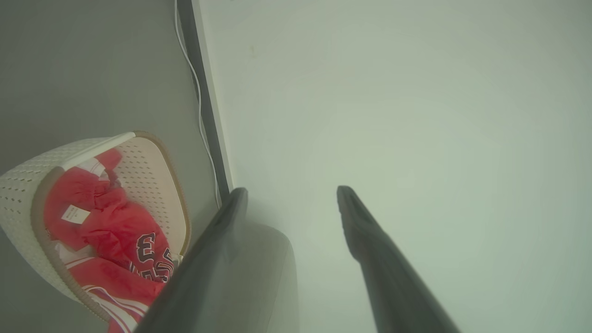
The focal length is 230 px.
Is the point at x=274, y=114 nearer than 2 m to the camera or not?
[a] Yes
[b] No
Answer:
[a] Yes
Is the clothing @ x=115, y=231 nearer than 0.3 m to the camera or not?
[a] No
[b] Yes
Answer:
[a] No
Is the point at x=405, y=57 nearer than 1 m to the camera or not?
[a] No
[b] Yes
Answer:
[b] Yes
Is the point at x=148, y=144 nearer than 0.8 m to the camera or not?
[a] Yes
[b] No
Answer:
[a] Yes
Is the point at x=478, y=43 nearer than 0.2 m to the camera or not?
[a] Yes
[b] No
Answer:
[b] No
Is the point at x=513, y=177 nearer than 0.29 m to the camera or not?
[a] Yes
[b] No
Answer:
[b] No
